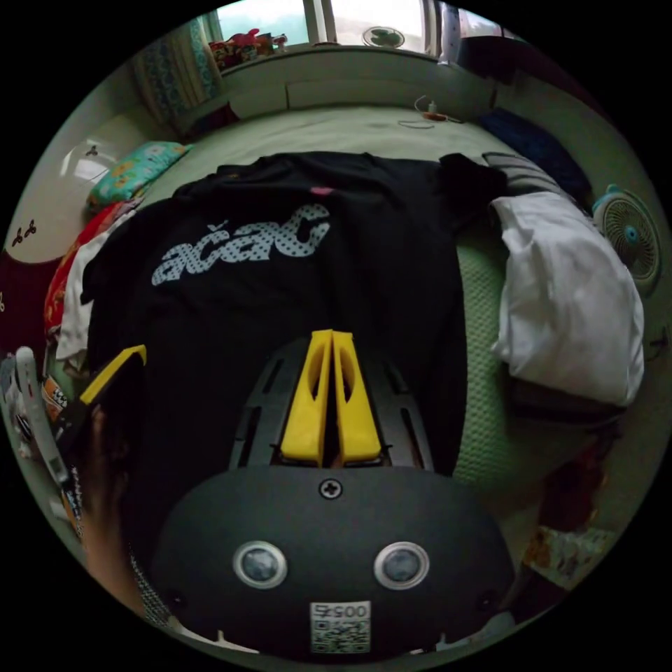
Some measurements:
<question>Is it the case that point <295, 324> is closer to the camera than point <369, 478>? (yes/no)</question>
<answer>No.</answer>
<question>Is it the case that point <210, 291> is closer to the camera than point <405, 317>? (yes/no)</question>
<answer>No.</answer>
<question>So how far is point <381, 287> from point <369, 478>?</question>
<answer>6.8 in or so.</answer>
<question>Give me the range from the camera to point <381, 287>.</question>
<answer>Maybe 7.4 in.</answer>
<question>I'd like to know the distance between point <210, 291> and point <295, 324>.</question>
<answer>approx 5.1 in</answer>
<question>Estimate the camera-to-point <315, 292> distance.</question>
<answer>It's about 7.9 in away.</answer>
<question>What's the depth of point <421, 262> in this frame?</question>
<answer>Looks like 7.5 in.</answer>
